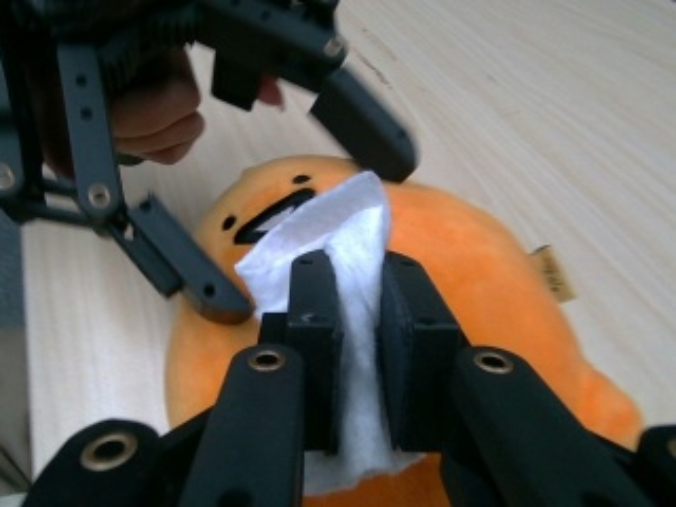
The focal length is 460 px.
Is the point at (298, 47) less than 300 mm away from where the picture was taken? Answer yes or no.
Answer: yes
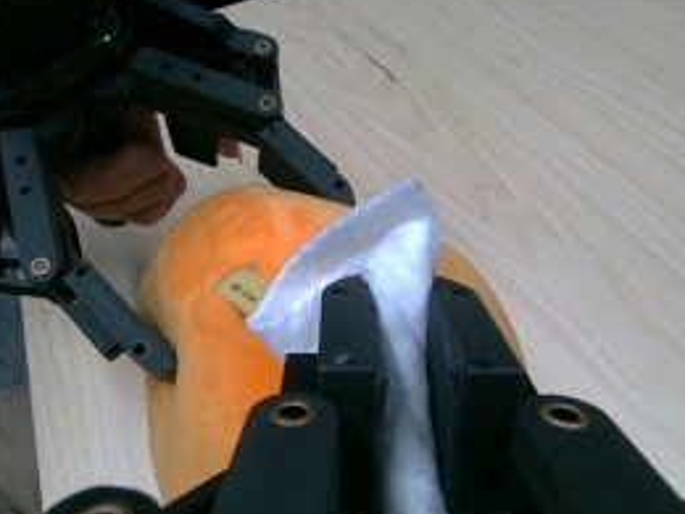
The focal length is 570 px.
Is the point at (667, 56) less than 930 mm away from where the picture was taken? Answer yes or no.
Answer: yes
